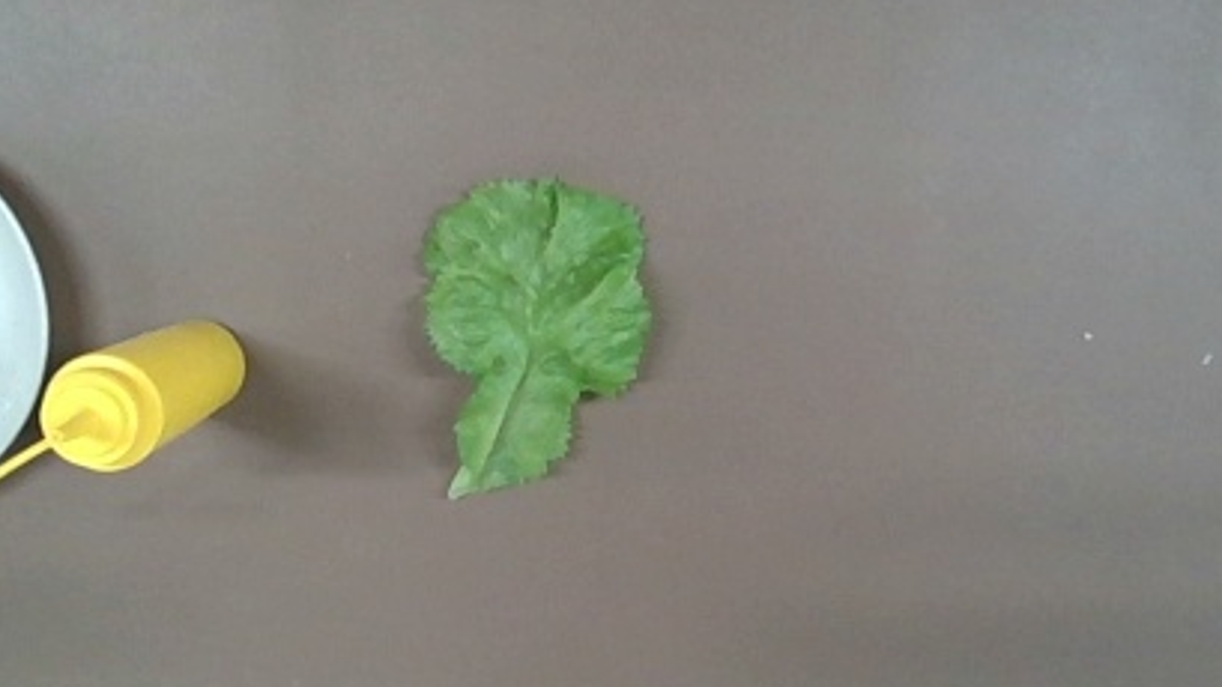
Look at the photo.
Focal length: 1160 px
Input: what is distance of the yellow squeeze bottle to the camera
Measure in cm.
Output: 44.7
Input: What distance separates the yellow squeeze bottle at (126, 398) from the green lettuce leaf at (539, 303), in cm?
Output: 20.4
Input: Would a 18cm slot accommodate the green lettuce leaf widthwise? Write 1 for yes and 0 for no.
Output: 1
